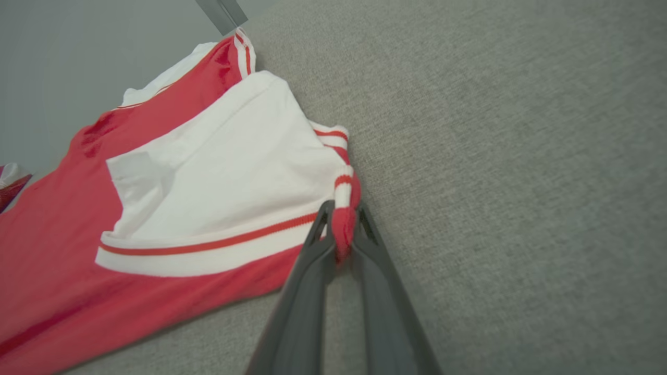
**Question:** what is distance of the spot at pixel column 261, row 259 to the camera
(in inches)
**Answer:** 4.5

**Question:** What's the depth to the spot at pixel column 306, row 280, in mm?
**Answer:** 68

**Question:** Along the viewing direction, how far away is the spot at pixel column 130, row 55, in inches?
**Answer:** 21.5

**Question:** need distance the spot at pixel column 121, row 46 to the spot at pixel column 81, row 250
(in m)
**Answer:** 0.576

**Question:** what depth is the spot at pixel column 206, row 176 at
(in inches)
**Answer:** 5.9

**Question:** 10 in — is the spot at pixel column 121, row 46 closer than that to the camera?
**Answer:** No

